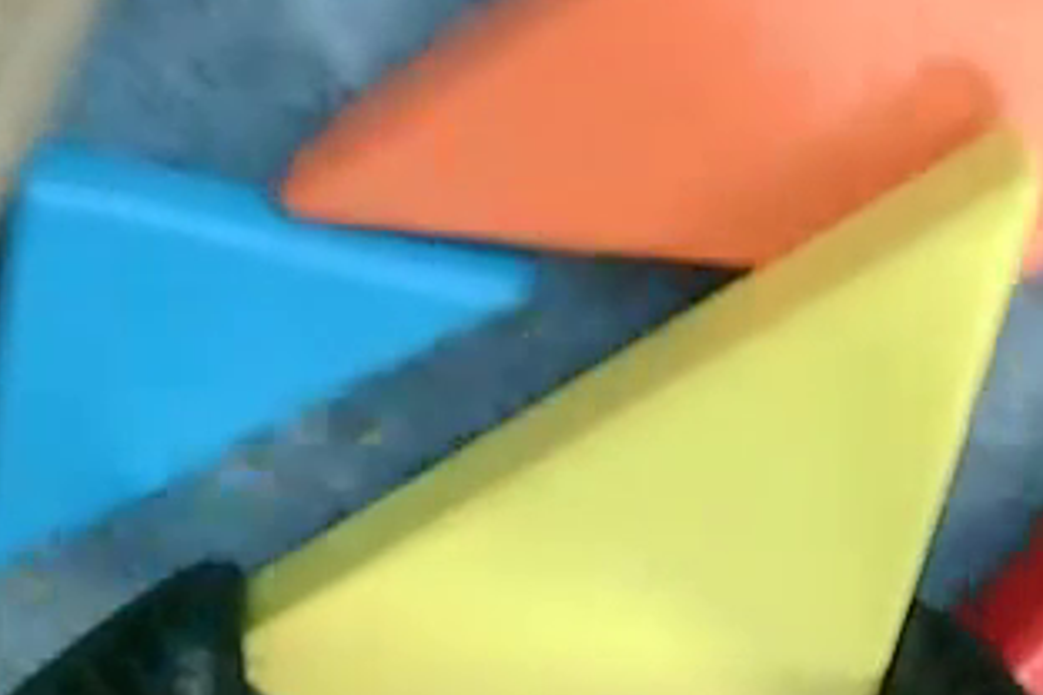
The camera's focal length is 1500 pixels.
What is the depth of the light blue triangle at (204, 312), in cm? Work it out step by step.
Physical size ≈ 2.1 cm
Opposite edges: (129, 162), (262, 428)
Size in the image = √((262 − 129)² + (428 − 162)²) = 297 px
Distance = focal length × physical size / size in the image = 1500 × 2.1 / 297 = 10.6 cm
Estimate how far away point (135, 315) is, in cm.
10.3
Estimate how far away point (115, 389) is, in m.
0.105
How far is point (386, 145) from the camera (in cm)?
9.6
